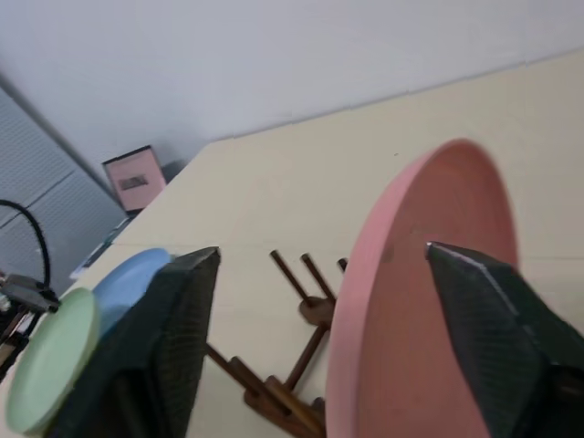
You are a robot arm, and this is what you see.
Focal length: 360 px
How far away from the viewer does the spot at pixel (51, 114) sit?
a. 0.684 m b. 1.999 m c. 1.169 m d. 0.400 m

c. 1.169 m

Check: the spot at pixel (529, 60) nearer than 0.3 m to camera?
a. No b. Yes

a. No

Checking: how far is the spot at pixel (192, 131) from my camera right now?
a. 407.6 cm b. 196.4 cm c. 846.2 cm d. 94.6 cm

d. 94.6 cm

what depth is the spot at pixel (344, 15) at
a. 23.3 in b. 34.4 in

a. 23.3 in

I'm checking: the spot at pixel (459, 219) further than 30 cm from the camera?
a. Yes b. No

b. No

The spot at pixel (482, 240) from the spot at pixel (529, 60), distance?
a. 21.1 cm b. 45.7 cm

b. 45.7 cm

